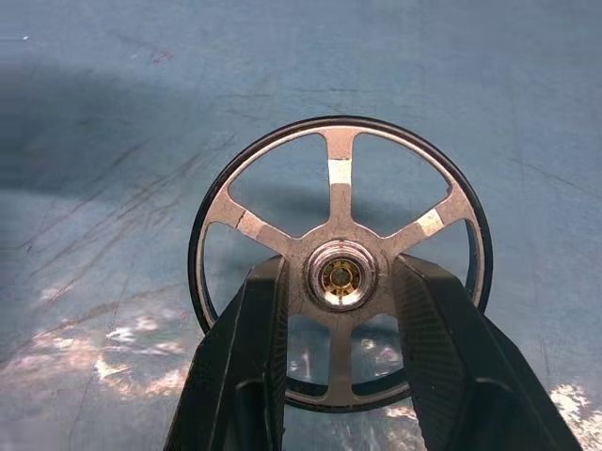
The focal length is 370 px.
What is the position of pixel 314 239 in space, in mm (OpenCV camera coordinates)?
(5, 3, 97)

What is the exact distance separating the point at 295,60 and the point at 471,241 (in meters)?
0.133

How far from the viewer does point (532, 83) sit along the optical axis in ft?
0.615

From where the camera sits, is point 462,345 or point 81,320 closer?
point 462,345

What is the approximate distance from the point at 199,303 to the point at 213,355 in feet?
0.118

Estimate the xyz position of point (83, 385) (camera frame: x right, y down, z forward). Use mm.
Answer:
(-72, 53, 124)

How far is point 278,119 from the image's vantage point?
172 mm

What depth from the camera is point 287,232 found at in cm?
14.7

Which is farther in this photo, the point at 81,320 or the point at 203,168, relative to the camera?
the point at 203,168

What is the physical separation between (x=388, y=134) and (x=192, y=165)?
0.312 feet

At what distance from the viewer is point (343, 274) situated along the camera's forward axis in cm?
9.6

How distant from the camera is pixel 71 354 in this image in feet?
0.418

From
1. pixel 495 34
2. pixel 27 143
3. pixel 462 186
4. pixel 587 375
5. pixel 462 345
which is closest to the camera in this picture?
pixel 462 345

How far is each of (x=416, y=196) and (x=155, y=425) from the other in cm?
12.9

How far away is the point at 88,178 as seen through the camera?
155 millimetres

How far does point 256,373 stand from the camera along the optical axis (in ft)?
0.199

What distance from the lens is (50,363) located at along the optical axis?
126 mm

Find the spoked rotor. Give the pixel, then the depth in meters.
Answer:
(340,262), 0.096 meters
